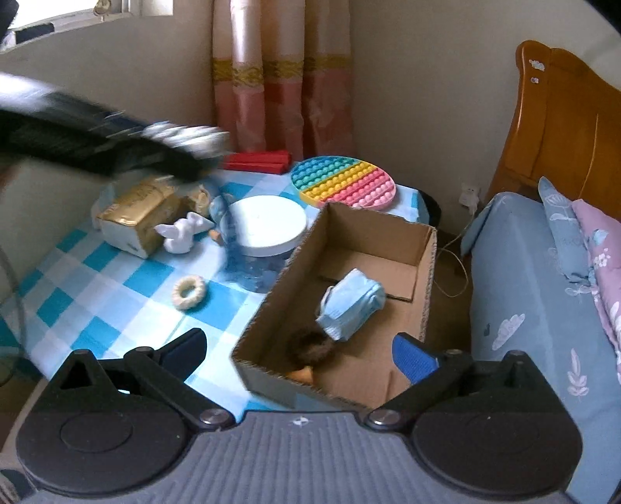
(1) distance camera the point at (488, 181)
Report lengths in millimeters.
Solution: Close to 1021 millimeters.
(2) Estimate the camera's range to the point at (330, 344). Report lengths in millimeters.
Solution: The camera is 261 millimeters from the point at (330, 344).
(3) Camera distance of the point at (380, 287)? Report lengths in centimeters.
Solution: It's roughly 29.2 centimeters from the lens.
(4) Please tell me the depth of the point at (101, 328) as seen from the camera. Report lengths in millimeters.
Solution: Its depth is about 281 millimeters.
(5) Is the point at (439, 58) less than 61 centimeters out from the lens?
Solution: No.
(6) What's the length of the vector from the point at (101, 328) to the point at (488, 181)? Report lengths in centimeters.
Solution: Around 136.0 centimeters, point to point.
